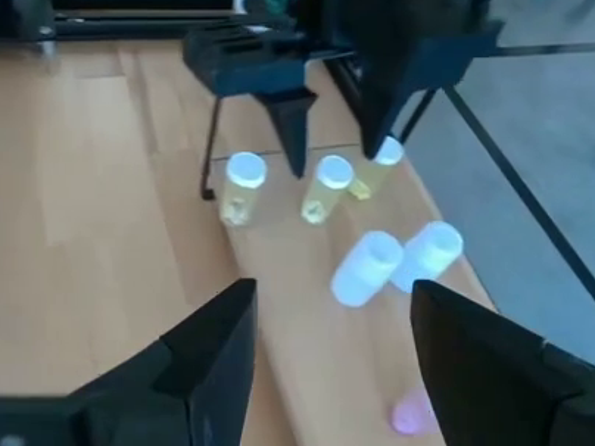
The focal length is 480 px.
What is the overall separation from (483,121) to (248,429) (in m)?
2.005

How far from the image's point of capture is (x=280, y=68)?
0.244 metres

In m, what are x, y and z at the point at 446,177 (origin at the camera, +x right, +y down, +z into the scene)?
(0.558, -0.170, 1.797)

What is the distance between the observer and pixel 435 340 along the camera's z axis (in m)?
0.091

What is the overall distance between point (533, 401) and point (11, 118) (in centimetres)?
48.7

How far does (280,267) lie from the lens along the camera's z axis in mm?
366

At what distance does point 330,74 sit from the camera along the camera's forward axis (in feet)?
1.941

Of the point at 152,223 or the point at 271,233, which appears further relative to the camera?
the point at 152,223

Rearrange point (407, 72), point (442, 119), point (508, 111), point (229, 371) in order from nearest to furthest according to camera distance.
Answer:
point (229, 371) → point (407, 72) → point (442, 119) → point (508, 111)

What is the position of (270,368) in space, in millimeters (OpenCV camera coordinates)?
(-21, 111, 364)

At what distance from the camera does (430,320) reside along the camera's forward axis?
0.307ft

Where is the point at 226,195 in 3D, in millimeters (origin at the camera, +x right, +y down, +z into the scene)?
(-53, -21, 355)

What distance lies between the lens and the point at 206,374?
0.067 meters

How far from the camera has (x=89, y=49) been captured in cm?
50.6

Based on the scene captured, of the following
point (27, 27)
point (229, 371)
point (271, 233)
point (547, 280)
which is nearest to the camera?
point (229, 371)

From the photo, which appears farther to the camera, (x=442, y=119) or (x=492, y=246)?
(x=442, y=119)

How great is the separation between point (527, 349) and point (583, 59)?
10.139 ft

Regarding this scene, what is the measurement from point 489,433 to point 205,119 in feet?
1.508

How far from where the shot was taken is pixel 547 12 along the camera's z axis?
2.825m

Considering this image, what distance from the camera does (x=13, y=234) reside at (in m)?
0.372

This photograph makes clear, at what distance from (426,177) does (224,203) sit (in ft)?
4.933

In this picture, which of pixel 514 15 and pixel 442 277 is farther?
pixel 514 15

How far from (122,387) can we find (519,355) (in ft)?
0.182
